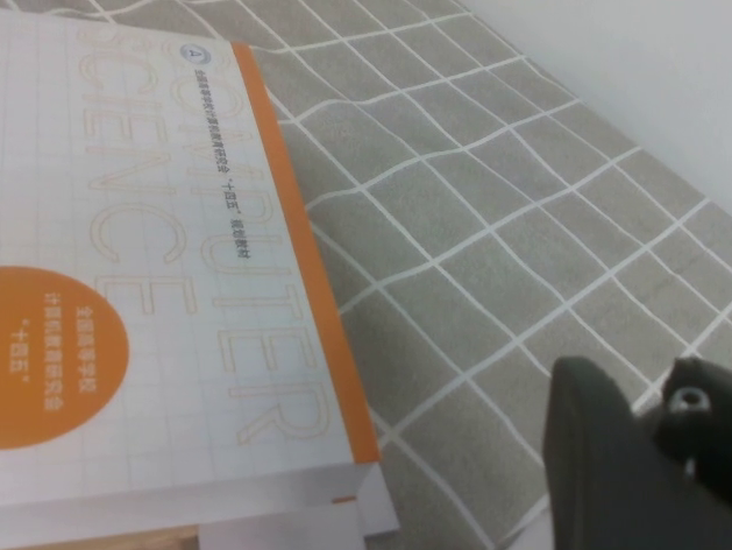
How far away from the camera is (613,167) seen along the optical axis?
39.8 cm

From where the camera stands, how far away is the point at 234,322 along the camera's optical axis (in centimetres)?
18.6

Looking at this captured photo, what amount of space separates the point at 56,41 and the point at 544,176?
23.7 cm

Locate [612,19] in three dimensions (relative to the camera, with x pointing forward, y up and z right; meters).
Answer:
(0.426, 0.152, 0.147)

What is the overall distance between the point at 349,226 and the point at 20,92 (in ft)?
0.424

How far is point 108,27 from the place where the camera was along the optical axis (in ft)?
0.854

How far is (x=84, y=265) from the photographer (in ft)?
0.600

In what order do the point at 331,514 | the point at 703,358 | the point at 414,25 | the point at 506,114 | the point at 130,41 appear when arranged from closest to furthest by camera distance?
the point at 331,514, the point at 130,41, the point at 703,358, the point at 506,114, the point at 414,25

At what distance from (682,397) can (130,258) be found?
0.140m

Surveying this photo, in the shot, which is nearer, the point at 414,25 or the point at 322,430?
the point at 322,430

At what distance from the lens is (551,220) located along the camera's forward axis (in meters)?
0.343

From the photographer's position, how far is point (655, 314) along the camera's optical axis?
322 mm

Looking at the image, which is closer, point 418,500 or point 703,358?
point 418,500

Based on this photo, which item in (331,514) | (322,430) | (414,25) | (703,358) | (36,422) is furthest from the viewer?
(414,25)

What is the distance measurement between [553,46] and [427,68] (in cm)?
10.2

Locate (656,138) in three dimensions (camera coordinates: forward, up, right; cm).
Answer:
(42.9, 8.2, 17.5)

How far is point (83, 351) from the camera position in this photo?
0.545ft

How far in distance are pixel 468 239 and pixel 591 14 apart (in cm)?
20.9

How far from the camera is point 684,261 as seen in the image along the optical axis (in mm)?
359

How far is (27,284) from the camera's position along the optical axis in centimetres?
17.3

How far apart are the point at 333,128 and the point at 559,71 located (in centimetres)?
19.8

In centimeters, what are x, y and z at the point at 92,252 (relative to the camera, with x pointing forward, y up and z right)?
(18.7, 0.6, -7.2)

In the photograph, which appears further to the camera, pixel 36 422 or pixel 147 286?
pixel 147 286
